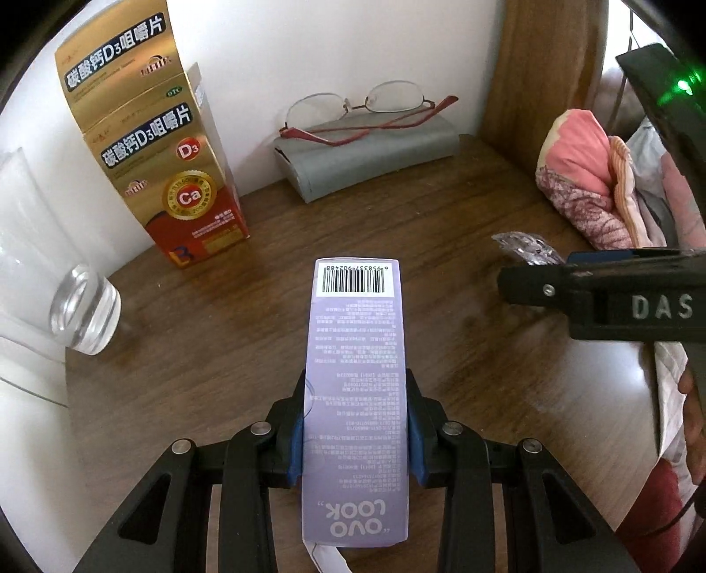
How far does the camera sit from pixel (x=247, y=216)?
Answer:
Around 183 millimetres
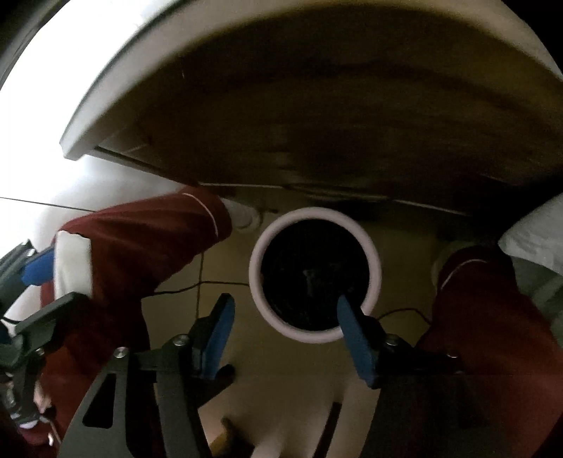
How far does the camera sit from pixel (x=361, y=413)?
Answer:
Around 439 millimetres
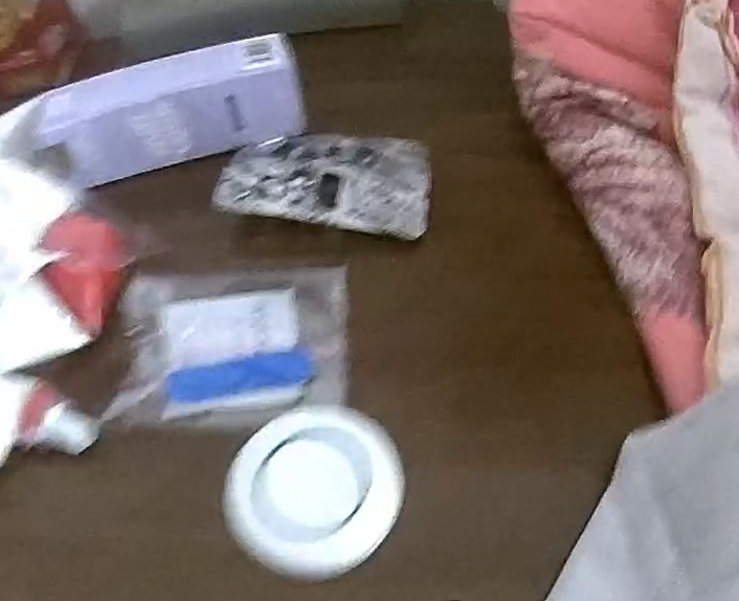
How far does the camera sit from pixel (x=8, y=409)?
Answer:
Around 188 millimetres
